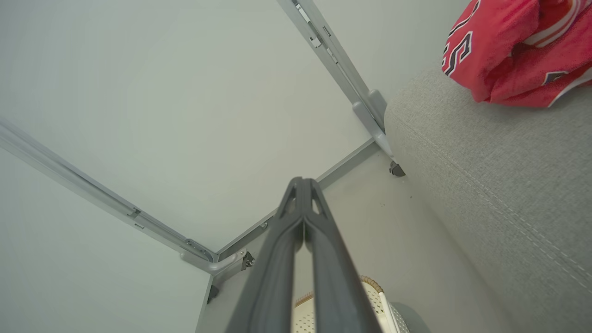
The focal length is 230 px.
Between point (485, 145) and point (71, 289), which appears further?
point (71, 289)

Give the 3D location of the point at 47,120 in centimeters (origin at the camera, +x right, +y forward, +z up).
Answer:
(-86.5, 74.9, 16.0)

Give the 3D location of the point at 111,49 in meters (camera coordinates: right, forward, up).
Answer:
(-0.564, 0.671, 0.358)

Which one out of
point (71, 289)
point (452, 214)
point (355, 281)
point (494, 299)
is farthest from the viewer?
point (71, 289)

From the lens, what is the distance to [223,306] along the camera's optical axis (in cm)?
93.6

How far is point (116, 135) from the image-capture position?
31.47 inches

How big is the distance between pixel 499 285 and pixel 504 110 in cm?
19.9

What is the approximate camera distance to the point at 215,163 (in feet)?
2.912

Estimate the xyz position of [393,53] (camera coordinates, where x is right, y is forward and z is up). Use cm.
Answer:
(32.5, 73.6, 37.1)

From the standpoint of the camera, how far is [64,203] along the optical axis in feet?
2.331

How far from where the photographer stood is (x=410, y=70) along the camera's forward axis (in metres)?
0.765

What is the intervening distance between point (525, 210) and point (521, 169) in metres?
0.039

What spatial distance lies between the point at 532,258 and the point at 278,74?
2.398ft

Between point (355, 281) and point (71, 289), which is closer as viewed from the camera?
point (355, 281)

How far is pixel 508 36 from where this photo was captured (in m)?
0.178

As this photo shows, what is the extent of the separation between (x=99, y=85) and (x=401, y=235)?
1.041m

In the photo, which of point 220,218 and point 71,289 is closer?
point 71,289

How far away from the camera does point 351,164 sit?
0.954 meters

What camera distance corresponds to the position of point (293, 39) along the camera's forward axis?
704 millimetres

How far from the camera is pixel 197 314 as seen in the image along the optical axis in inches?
33.36

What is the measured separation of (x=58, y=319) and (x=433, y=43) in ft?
4.420

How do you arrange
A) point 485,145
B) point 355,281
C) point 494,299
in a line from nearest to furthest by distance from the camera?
point 355,281 → point 485,145 → point 494,299

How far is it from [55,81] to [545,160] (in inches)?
45.34
